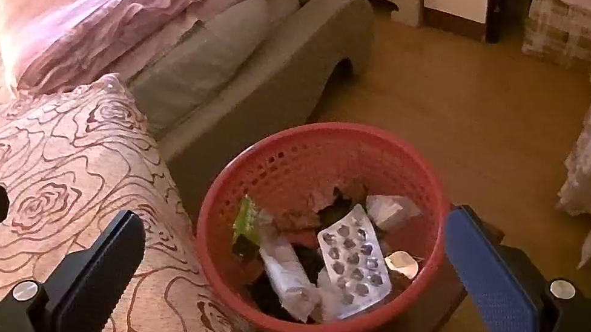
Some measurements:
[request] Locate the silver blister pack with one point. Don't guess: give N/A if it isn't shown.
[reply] (354, 270)
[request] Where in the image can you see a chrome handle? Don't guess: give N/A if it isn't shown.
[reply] N/A
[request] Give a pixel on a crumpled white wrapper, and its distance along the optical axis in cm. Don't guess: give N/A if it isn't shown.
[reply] (292, 273), 27.4 centimetres
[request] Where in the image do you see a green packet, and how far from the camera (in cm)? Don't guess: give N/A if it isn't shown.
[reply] (245, 218), 32.5 centimetres
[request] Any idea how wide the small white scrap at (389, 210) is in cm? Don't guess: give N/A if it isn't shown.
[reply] 4.0
